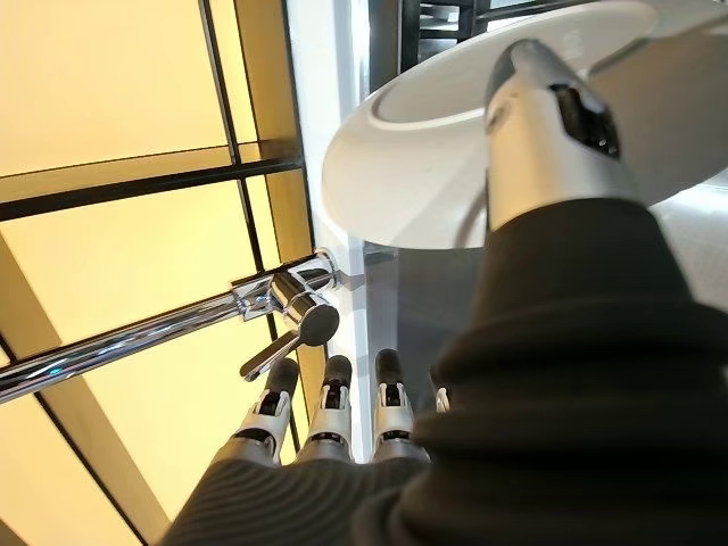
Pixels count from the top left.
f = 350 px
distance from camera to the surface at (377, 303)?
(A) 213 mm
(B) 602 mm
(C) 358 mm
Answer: (C) 358 mm
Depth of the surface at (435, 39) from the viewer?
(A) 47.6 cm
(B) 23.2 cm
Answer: (B) 23.2 cm
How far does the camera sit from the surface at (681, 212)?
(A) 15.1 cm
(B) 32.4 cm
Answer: (B) 32.4 cm
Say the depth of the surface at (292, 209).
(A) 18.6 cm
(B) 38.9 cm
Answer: (B) 38.9 cm
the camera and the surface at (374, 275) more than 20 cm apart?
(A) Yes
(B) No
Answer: (A) Yes
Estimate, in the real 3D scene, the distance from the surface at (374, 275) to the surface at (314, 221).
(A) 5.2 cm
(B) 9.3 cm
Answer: (B) 9.3 cm
